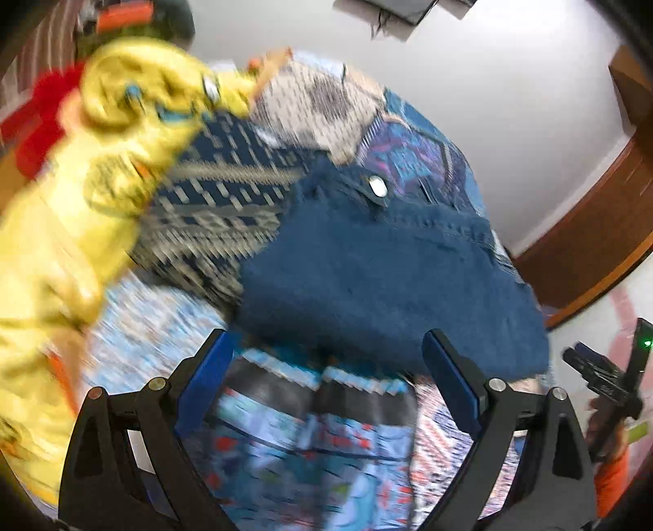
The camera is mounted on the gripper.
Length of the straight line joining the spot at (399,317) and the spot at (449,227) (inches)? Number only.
6.3
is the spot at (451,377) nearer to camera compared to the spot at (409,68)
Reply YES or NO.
YES
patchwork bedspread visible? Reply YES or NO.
YES
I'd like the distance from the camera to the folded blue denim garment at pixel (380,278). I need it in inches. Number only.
8.5
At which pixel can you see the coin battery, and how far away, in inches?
No coin battery visible
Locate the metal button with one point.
(378,186)
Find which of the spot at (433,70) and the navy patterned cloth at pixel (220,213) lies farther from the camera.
spot at (433,70)
